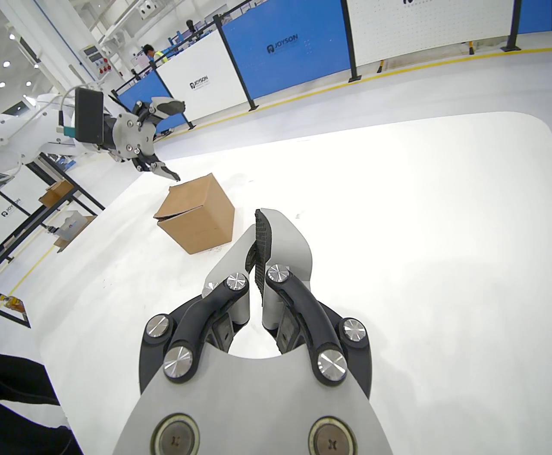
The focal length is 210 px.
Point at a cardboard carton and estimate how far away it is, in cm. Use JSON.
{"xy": [196, 213], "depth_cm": 28.6}
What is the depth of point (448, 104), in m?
1.356
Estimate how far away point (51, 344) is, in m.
0.344
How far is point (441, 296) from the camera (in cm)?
16.6
